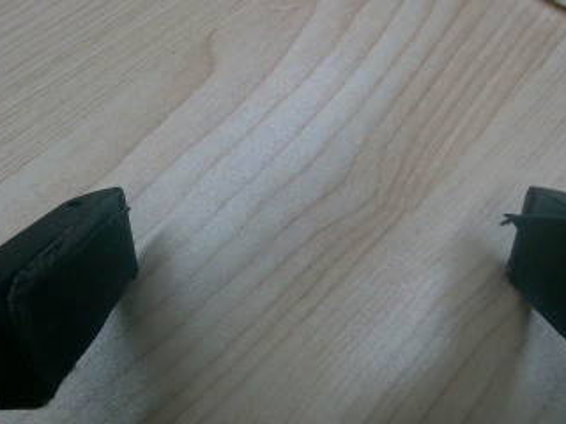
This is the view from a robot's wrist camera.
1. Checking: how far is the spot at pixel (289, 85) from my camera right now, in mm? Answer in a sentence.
The distance from the camera to the spot at pixel (289, 85) is 118 millimeters.
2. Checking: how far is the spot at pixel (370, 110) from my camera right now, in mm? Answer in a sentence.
The distance from the camera to the spot at pixel (370, 110) is 113 millimeters.
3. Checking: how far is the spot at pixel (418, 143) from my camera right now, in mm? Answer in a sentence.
The distance from the camera to the spot at pixel (418, 143) is 108 millimeters.
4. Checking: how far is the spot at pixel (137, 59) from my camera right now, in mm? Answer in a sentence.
The distance from the camera to the spot at pixel (137, 59) is 123 millimeters.
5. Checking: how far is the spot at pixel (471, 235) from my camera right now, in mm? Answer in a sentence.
The distance from the camera to the spot at pixel (471, 235) is 97 millimeters.
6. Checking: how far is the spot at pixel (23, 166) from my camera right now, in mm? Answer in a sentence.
The distance from the camera to the spot at pixel (23, 166) is 109 millimeters.
